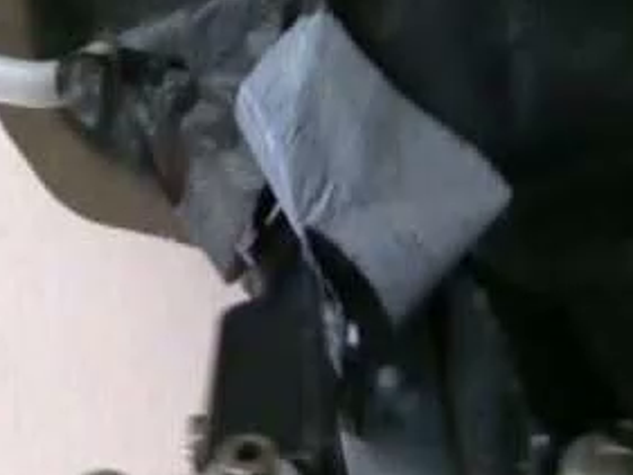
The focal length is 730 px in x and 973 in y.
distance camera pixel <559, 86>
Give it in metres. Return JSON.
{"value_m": 0.125}
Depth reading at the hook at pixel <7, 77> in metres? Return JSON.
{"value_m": 0.141}
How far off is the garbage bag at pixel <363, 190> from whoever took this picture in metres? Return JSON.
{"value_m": 0.125}
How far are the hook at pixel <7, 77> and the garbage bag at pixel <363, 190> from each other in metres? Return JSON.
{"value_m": 0.072}
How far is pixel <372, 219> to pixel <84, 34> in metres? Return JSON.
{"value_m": 0.064}
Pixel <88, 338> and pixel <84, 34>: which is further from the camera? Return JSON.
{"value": "pixel <88, 338>"}
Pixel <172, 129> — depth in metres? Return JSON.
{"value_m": 0.137}
